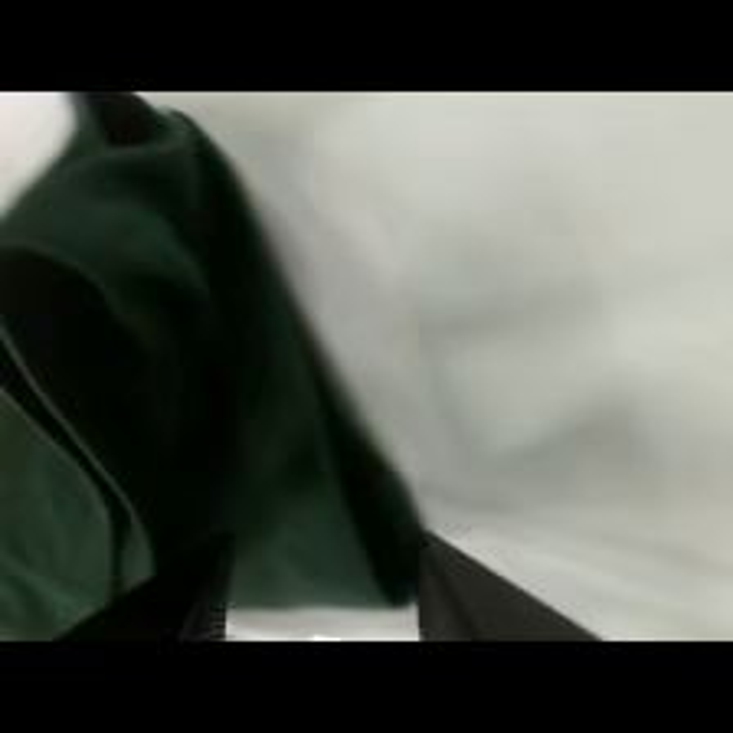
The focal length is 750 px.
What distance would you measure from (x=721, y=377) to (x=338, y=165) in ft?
0.262

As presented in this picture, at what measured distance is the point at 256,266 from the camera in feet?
0.563

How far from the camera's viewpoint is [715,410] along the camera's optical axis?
11.9 cm

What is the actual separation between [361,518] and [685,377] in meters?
0.081

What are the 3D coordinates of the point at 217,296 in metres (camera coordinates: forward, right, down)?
(0.178, -0.024, -0.027)

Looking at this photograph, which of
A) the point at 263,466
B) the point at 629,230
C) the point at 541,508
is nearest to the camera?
the point at 629,230

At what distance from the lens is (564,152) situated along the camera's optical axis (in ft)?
0.395

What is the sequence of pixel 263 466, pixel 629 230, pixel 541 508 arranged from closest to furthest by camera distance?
pixel 629 230
pixel 541 508
pixel 263 466

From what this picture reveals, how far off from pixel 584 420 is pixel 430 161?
5.4 centimetres

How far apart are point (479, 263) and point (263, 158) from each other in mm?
55

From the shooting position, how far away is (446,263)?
0.141 metres

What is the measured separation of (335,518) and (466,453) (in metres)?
0.042

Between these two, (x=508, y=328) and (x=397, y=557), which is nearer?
(x=508, y=328)

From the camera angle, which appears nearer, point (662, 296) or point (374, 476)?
point (662, 296)

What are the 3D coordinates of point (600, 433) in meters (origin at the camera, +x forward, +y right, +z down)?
(0.133, 0.050, 0.005)

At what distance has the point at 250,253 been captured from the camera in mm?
171

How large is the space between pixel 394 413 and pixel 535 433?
0.032 metres

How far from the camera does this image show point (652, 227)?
11.6cm

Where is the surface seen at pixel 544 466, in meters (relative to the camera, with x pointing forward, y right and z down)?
(0.142, 0.043, 0.011)

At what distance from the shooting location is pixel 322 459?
0.177 m

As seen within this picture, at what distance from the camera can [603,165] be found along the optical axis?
0.385 ft

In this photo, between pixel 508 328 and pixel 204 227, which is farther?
pixel 204 227

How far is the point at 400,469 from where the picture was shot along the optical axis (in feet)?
0.546
